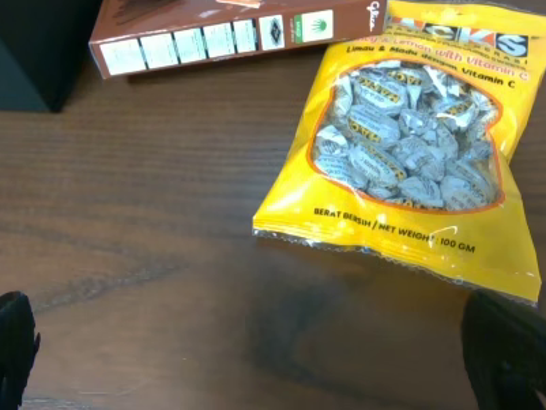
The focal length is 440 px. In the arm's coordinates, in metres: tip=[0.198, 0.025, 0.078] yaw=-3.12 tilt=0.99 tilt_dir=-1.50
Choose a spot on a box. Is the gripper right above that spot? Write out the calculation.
Box: at (249, 6)
Where the gripper would land: (257, 375)
Offset right in the picture ~ -0.001 m
Offset up in the picture ~ 0.161 m
Picture right, in the arm's axes = (cos(yaw), sin(yaw)) = (cos(-3.12), sin(-3.12)) = (-1.000, -0.022)
Picture up, in the arm's axes = (-sin(yaw), cos(yaw)) = (0.022, -1.000)
Move = offset right * picture right + offset up * picture up = -0.001 * (-1.000, -0.022) + 0.161 * (0.022, -1.000) = (0.005, -0.161) m
Goal = tip + move = (0.198, 0.025) + (0.005, -0.161) = (0.203, -0.136) m
Length of the move = sqrt(0.005**2 + (-0.161)**2) = 0.161 m
Lined up (within 0.02 m)? 0.161 >= 0.02, so no
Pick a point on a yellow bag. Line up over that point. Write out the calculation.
Yellow bag: at (395, 185)
Where the gripper would land: (257, 375)
Offset right in the picture ~ 0.057 m
Offset up in the picture ~ 0.067 m
Picture right, in the arm's axes = (cos(yaw), sin(yaw)) = (cos(-3.12), sin(-3.12)) = (-1.000, -0.022)
Picture up, in the arm's axes = (-sin(yaw), cos(yaw)) = (0.022, -1.000)
Move = offset right * picture right + offset up * picture up = 0.057 * (-1.000, -0.022) + 0.067 * (0.022, -1.000) = (-0.056, -0.068) m
Goal = tip + move = (0.198, 0.025) + (-0.056, -0.068) = (0.142, -0.043) m
Length of the move = sqrt((-0.056)**2 + (-0.068)**2) = 0.088 m
Lined up before moving (within 0.02 m)? 0.088 >= 0.02, so no
